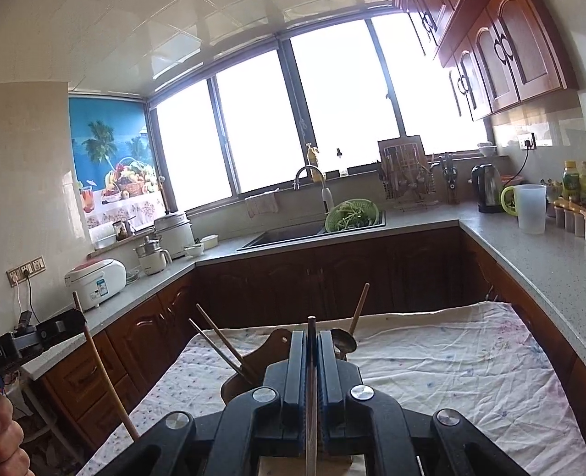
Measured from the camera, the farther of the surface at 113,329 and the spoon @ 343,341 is the surface at 113,329.
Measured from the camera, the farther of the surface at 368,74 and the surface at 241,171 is the surface at 241,171.
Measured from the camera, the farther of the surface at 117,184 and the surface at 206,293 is the surface at 117,184.
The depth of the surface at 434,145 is 170 cm.
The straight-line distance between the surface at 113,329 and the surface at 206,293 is 69 cm.
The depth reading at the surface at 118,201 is 187 cm.
